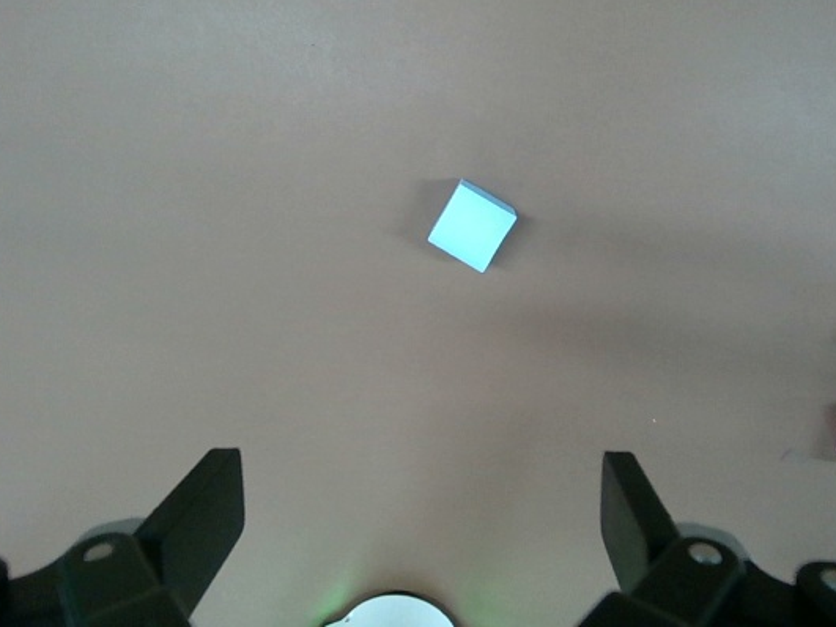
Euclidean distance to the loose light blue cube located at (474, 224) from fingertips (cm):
40.4
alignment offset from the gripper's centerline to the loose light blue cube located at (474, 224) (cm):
right: 2.3 and up: 5.6
